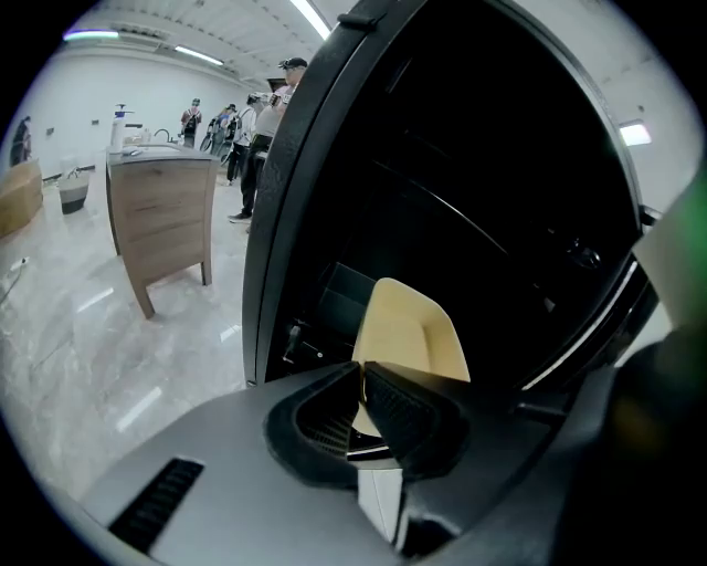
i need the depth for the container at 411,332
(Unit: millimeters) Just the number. 193
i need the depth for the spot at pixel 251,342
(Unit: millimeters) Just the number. 156
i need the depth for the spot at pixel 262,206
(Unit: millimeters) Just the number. 87
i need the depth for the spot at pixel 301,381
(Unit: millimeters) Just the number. 77
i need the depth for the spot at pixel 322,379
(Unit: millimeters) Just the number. 80
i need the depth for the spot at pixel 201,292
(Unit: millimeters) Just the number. 811
